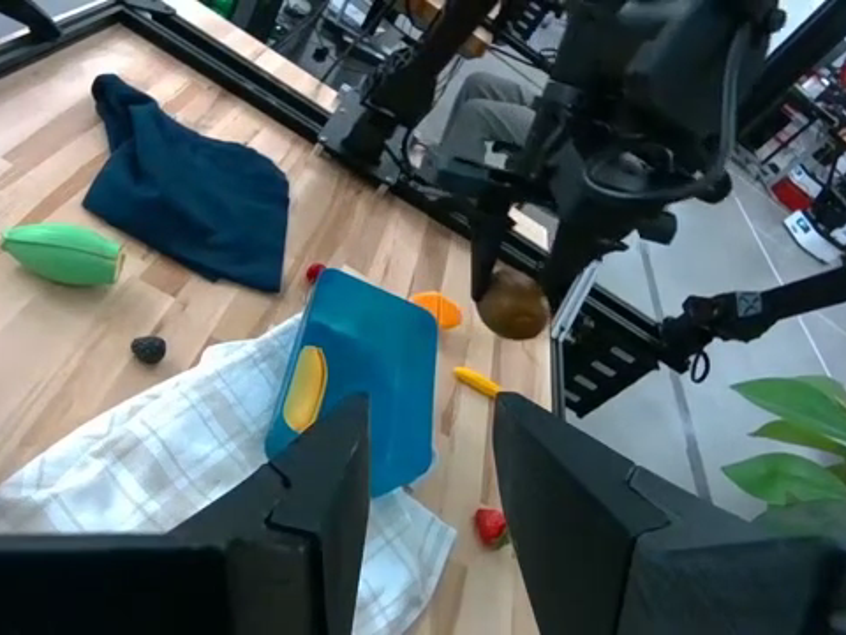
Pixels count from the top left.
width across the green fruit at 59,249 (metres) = 0.047
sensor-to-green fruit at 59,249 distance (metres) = 0.461
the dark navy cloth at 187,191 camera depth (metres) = 0.602
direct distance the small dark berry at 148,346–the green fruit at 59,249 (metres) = 0.105
